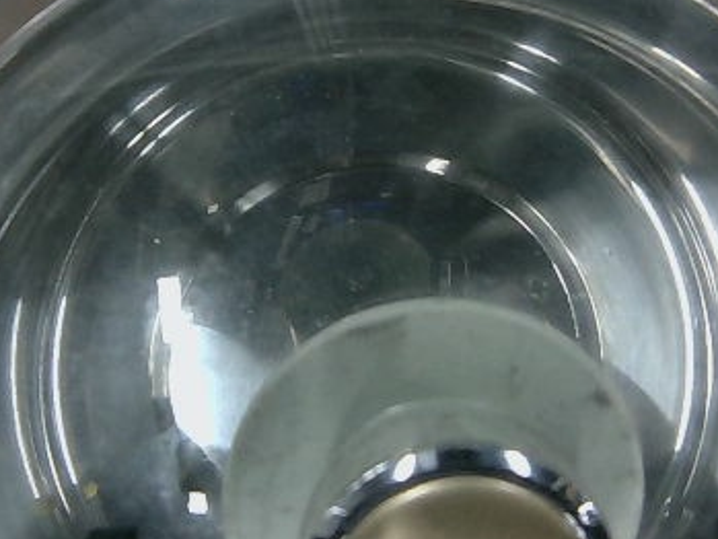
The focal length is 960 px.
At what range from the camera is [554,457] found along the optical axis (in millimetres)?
139

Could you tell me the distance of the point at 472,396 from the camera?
15.2cm

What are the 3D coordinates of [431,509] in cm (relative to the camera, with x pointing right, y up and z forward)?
(1.0, -3.2, 13.1)

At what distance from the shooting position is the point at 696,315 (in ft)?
0.815

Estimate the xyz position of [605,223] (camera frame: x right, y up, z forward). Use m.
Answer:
(0.064, 0.012, 0.247)

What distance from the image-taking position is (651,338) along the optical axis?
258 millimetres

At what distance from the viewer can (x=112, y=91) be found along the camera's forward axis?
0.635 feet

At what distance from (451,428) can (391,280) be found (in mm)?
109

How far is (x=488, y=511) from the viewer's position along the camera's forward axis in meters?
0.131

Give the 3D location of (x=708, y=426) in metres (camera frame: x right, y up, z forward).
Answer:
(0.090, -0.040, 0.250)

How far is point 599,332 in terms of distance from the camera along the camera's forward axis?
0.859 feet

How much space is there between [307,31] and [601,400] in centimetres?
9.8

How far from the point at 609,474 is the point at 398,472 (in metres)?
0.044

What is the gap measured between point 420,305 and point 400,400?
0.050 ft

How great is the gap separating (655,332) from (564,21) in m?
0.096

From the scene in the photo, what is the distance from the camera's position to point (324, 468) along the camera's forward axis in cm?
14.9

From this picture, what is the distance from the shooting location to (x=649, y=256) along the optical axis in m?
0.249
